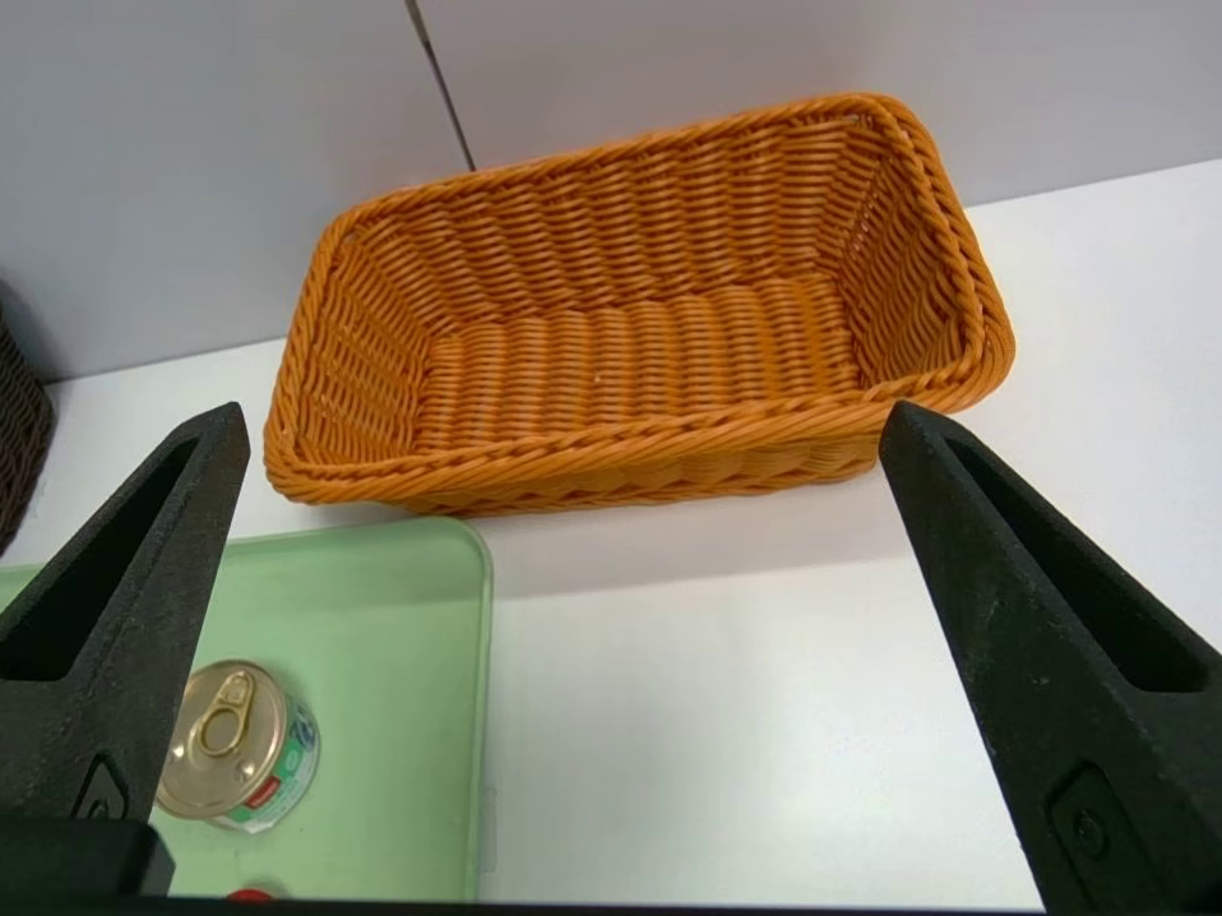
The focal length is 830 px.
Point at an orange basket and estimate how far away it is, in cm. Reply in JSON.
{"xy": [621, 323], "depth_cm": 45.7}
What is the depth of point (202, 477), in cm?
10.1
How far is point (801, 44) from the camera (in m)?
0.38
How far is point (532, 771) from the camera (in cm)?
33.7
